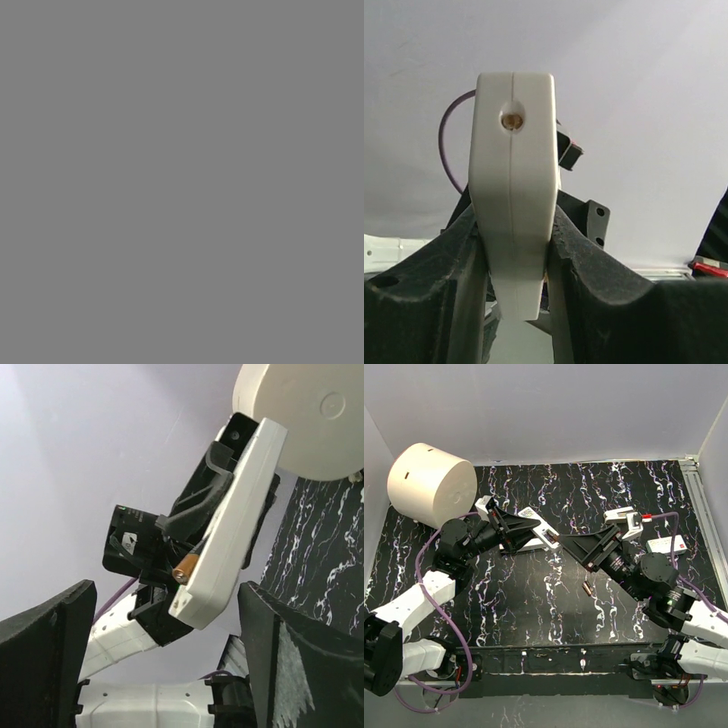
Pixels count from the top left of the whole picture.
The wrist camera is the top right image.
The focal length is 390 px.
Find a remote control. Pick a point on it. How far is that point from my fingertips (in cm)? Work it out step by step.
Where the fingertips would meet: pixel (516, 207), depth ≈ 14.9 cm
Remote control: pixel (512, 193), depth ≈ 8.6 cm
Forward = object depth − fingertip depth = 8.6 − 14.9 = -6.3 cm
Right of the fingertips ≈ 0.0 cm
Down from the fingertips ≈ -1.0 cm
Total distance = √(forward² + right² + down²) = √((-6.3)² + 0.0² + (-1.0)²) = 6.4 cm
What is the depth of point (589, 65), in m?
0.74
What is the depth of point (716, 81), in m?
0.79
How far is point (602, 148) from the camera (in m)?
0.83
